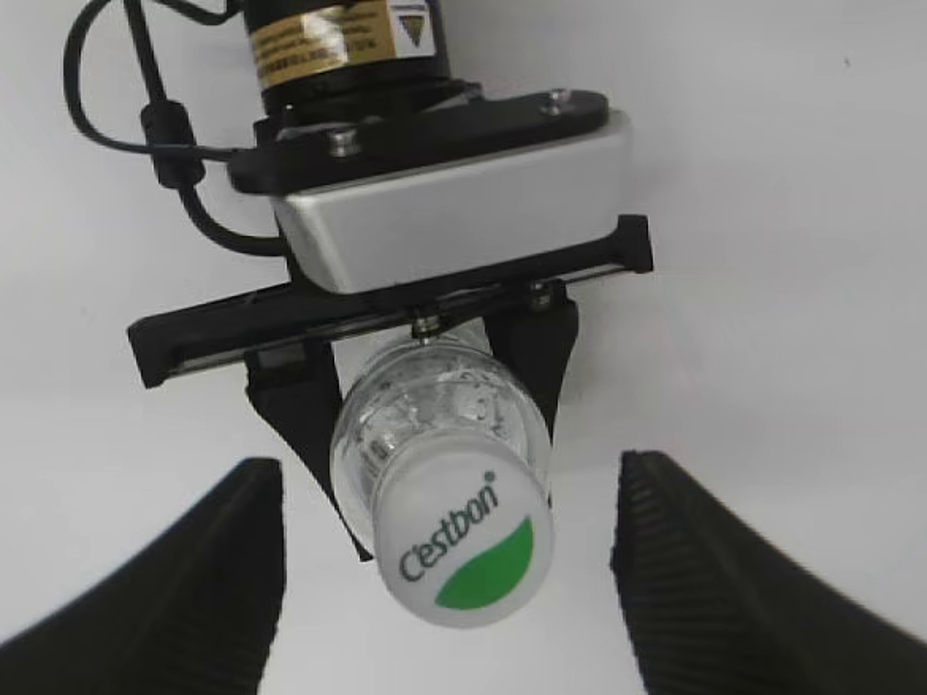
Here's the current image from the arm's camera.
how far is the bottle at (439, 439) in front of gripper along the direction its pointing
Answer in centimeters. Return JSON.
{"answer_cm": 2.2}
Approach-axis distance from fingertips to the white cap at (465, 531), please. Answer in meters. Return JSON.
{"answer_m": 0.010}
